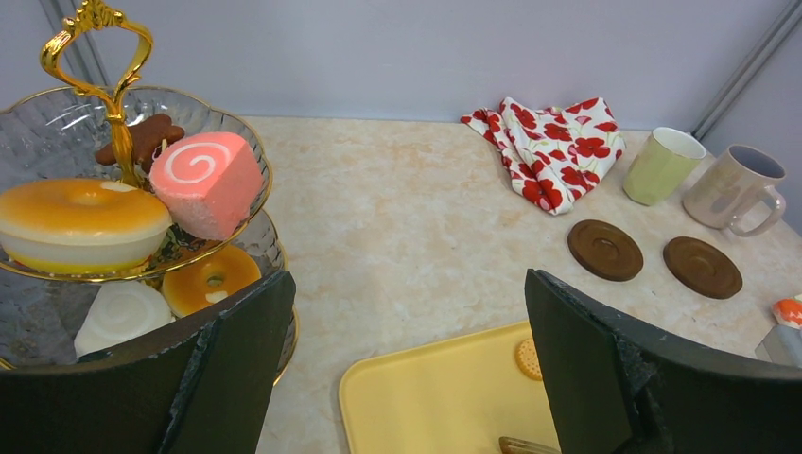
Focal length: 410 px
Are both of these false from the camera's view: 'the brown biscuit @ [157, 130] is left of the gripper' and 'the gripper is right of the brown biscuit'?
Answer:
no
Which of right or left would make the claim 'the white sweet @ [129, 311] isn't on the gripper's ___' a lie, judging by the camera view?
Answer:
left
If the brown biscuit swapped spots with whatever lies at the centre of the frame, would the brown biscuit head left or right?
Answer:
right
